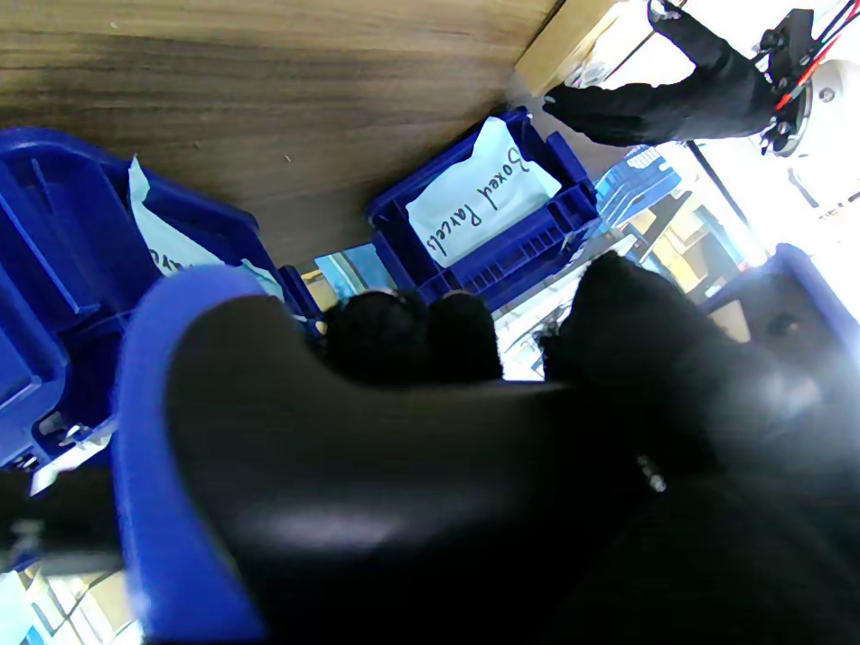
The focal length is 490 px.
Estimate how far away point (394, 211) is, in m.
0.481
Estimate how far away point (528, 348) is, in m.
0.801
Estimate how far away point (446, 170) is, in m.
0.467
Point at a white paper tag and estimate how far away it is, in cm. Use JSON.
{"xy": [493, 188], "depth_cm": 46.9}
